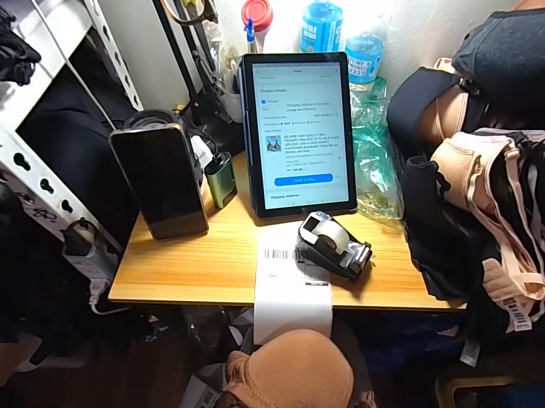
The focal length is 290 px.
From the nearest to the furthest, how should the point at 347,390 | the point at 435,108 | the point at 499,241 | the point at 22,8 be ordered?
the point at 347,390 → the point at 22,8 → the point at 499,241 → the point at 435,108

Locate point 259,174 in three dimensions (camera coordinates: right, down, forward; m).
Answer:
(-0.018, -0.043, 0.426)

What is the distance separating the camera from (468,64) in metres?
0.405

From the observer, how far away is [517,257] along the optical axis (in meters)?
0.364

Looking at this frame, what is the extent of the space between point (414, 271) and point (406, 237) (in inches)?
2.11

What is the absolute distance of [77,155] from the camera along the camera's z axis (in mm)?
385

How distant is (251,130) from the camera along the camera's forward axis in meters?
0.421

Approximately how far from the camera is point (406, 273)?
39.0cm

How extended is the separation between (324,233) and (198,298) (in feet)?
0.608

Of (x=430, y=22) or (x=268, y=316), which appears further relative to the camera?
(x=430, y=22)

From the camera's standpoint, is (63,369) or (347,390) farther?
(63,369)

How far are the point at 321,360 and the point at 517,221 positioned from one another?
0.301m

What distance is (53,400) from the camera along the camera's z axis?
2.656 ft

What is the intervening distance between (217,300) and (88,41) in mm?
401

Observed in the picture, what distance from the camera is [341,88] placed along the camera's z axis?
432 millimetres

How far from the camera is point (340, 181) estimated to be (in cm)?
43.9

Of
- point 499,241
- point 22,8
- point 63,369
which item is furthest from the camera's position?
point 63,369

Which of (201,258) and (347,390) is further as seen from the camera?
(201,258)

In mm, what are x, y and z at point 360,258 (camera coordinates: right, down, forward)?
(114, 70, 363)

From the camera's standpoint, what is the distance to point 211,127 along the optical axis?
520mm

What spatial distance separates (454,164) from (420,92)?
13.4cm

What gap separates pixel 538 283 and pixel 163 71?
0.689 m

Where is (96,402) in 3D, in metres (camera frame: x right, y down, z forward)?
(-0.499, 0.567, 0.836)
